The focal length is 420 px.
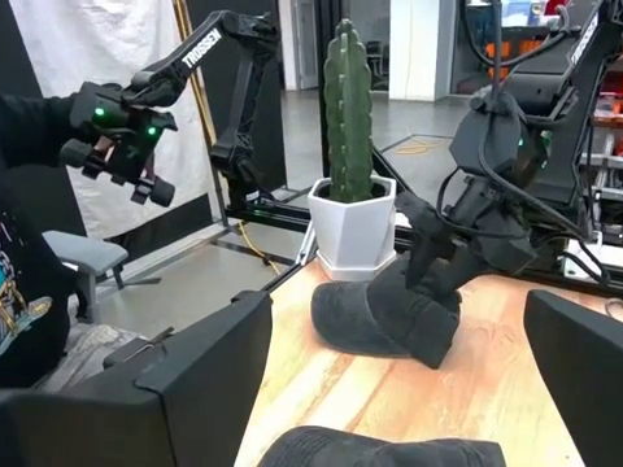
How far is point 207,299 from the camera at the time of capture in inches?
89.76

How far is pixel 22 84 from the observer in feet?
6.019

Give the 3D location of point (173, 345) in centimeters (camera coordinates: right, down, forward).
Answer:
(-2.4, 2.0, 7.7)

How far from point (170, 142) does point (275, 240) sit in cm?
87.6

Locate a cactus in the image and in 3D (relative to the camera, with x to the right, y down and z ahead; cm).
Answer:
(352, 105), at (5.8, -17.8, 58.3)

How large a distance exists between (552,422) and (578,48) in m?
0.402

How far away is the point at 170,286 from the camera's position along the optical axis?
2.425m

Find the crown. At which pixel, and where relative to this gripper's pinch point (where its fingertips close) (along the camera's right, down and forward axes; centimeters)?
[431, 292], offset (12.4, 5.2, 39.0)

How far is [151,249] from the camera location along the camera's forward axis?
2658mm

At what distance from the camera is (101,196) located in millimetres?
2315

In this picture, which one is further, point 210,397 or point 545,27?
point 545,27

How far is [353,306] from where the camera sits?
21.36 inches

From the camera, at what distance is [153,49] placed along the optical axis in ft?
7.660

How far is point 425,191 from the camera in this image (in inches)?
126.11

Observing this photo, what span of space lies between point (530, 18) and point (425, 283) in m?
2.410

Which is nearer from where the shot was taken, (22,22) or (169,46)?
(22,22)

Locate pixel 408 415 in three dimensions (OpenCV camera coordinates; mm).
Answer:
(101, 190, 427)

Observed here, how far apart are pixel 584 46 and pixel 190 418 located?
1.830 ft

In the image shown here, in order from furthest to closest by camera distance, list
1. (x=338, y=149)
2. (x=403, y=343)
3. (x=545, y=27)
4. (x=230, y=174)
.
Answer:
(x=545, y=27)
(x=230, y=174)
(x=338, y=149)
(x=403, y=343)
